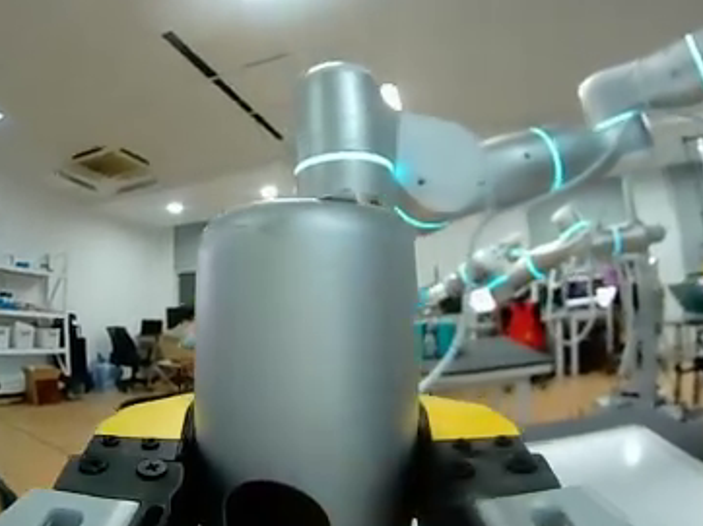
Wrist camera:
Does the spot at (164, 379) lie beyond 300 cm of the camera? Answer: yes
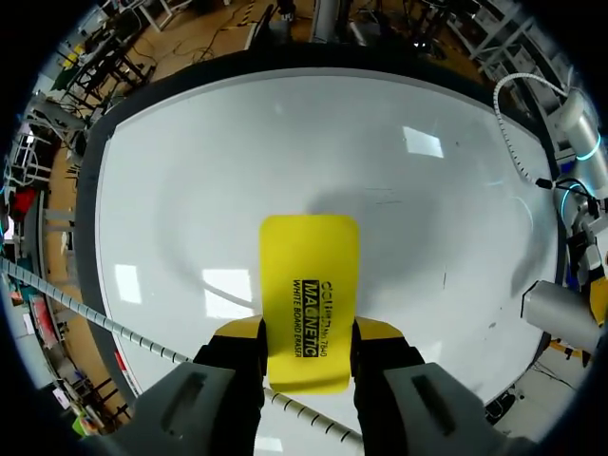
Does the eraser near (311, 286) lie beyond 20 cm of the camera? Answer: no
